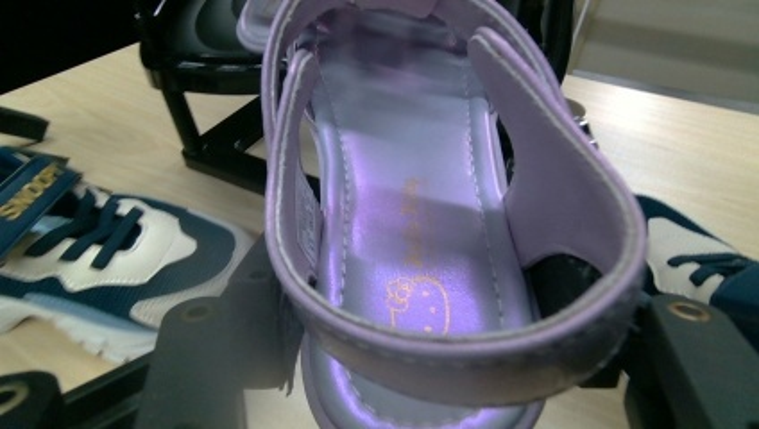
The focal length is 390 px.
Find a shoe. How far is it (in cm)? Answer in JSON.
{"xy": [110, 256], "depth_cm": 19.3}
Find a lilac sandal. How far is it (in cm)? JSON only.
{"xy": [441, 290], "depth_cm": 8.8}
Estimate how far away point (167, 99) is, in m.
0.30
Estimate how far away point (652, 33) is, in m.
1.14
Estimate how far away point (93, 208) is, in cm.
20.7
